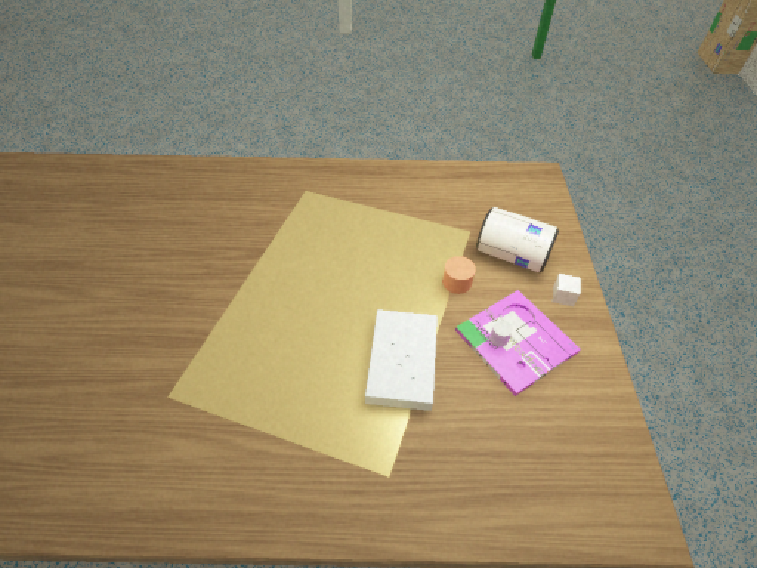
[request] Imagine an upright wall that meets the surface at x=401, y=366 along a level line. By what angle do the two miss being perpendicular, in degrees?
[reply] 2
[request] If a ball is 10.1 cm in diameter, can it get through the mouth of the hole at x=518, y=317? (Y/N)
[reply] N
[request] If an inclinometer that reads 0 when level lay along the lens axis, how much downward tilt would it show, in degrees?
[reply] 51
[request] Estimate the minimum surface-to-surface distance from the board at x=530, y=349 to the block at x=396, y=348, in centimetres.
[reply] 2.9
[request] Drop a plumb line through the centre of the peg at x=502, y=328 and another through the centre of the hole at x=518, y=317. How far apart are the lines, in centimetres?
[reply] 5.1
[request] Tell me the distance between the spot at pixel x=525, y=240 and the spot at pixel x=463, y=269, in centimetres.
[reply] 10.3
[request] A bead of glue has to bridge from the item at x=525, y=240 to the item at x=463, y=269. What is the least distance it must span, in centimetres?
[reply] 3.6
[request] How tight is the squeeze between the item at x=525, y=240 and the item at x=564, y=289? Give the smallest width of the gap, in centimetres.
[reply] 2.3
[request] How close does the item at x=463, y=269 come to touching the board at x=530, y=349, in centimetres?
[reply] 4.5
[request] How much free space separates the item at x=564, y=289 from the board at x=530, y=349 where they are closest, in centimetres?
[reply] 3.5
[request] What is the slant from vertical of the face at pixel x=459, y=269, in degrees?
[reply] 89
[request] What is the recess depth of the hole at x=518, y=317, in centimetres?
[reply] 0.7
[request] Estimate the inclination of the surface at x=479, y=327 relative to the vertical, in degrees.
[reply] 90
